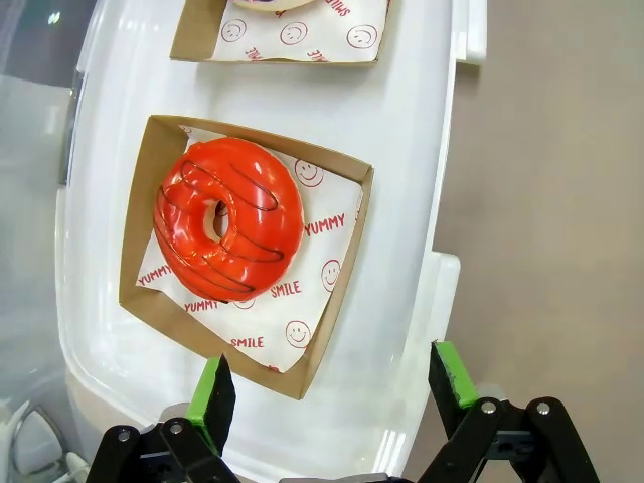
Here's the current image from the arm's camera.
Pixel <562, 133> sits 7 in from the camera.
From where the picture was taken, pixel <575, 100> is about 6 in away.
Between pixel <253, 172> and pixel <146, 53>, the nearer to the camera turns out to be pixel <253, 172>.
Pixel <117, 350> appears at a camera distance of 11 in.
